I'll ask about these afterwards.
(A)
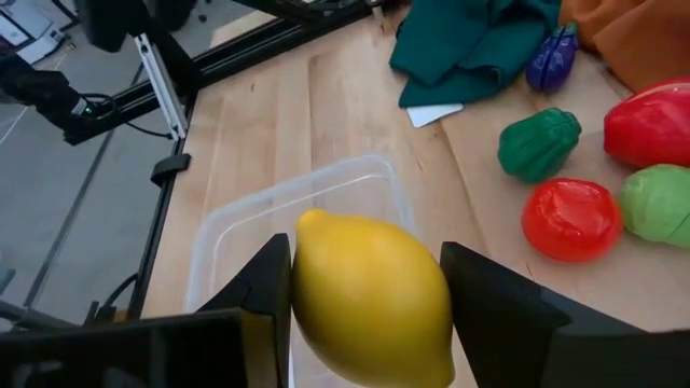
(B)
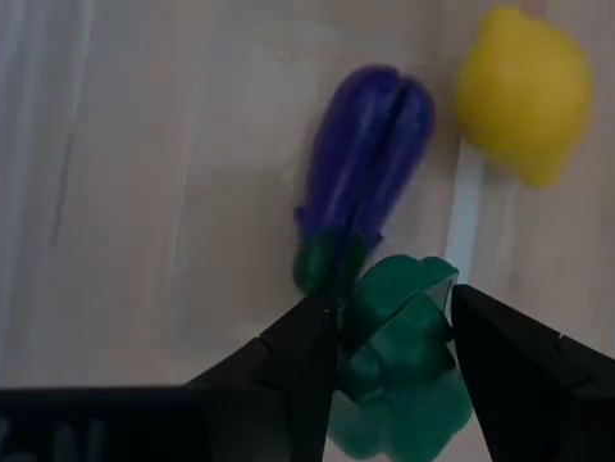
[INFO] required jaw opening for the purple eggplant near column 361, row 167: 28 mm
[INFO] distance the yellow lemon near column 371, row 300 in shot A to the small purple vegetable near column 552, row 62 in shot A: 299 mm
